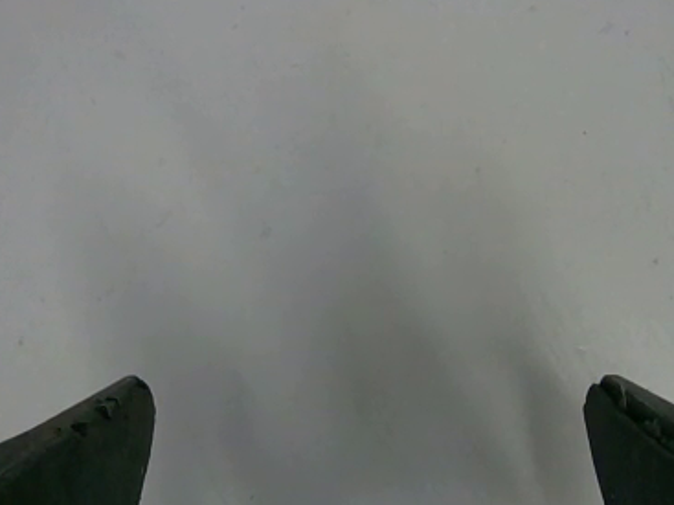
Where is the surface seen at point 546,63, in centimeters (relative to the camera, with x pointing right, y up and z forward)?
(7.0, 6.3, 24.2)

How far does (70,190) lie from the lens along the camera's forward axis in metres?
0.27

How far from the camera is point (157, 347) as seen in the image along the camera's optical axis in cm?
24.7

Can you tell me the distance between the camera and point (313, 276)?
24.1 centimetres

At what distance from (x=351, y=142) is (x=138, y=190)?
78mm

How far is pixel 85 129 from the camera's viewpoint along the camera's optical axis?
0.887 feet

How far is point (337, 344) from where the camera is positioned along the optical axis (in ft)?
0.77

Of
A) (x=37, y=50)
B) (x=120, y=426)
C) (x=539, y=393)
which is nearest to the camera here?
(x=120, y=426)

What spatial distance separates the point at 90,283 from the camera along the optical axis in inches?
10.11

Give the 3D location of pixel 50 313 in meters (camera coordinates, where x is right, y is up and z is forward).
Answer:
(-0.102, -0.022, 0.257)

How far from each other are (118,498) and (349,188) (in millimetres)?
142

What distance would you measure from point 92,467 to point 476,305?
0.464ft

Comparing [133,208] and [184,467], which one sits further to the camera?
[133,208]

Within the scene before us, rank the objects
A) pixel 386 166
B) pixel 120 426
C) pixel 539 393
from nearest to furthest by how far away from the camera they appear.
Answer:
pixel 120 426 → pixel 539 393 → pixel 386 166

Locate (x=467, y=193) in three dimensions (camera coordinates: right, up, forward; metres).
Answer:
(0.043, 0.019, 0.237)

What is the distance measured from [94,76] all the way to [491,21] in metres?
0.15

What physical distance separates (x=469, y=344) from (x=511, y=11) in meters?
0.12

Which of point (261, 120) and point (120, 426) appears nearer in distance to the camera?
point (120, 426)

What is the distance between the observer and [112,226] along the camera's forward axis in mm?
260

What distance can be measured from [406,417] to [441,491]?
2.5 cm

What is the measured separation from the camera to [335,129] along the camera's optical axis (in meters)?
0.25

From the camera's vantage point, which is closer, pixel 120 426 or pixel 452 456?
pixel 120 426

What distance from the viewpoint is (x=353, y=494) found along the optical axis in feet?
0.73
